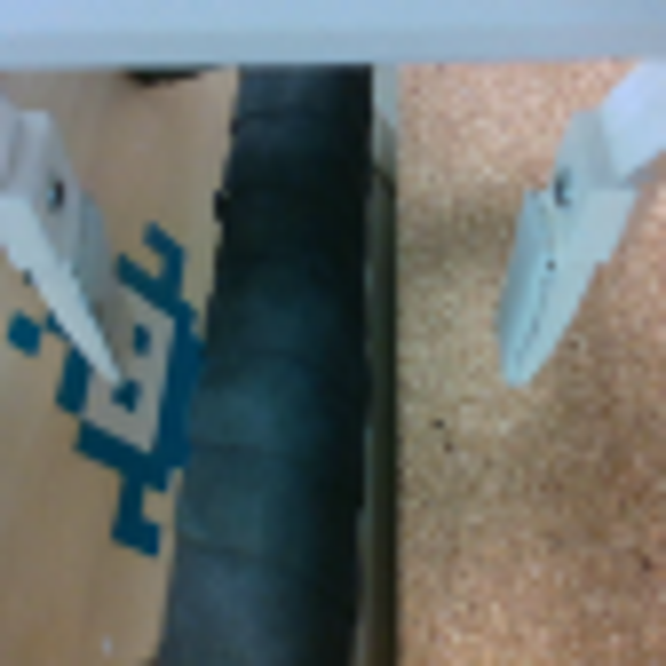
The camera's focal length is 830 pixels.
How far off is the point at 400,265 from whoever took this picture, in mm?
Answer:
318
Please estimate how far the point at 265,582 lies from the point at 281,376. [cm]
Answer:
3.2
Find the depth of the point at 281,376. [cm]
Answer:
13.6
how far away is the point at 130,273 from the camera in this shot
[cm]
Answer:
22.3
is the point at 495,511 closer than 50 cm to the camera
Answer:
yes
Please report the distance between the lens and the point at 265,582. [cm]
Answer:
12.2
